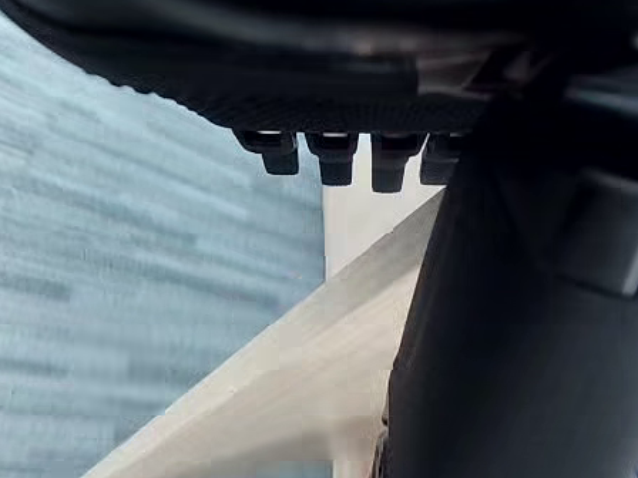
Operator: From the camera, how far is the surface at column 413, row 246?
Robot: approximately 10.6 centimetres
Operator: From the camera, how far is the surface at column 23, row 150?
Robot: approximately 77.7 centimetres
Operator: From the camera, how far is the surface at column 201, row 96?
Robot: approximately 6.5 centimetres
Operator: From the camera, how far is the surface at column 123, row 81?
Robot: approximately 6.5 centimetres
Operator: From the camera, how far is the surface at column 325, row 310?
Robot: approximately 14.2 centimetres
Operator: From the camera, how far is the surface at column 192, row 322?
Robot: approximately 78.9 centimetres
